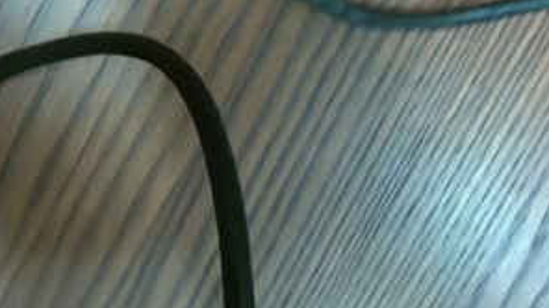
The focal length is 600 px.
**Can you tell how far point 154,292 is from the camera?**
15.9 cm

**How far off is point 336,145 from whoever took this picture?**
15.8 cm

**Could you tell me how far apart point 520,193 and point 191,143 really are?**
9.3 cm

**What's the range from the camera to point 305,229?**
16.2 cm

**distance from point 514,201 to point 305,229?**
6.1 cm

